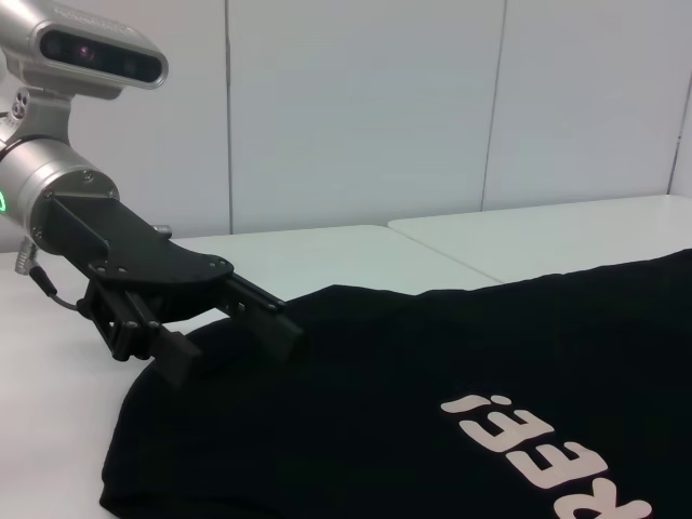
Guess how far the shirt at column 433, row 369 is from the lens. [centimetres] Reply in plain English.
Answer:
The distance from the camera to the shirt at column 433, row 369 is 48.4 centimetres.
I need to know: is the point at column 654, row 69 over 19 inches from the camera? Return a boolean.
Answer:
true
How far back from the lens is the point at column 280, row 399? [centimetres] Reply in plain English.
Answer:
From the lens, the point at column 280, row 399 is about 43.1 centimetres away.
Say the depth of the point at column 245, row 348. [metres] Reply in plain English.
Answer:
The point at column 245, row 348 appears at a camera distance of 0.489 metres.
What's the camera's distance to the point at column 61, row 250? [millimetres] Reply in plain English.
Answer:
The camera sees the point at column 61, row 250 at a depth of 379 millimetres.
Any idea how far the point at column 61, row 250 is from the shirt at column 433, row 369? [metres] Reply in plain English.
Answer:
The vector from the point at column 61, row 250 to the shirt at column 433, row 369 has a length of 0.264 metres.
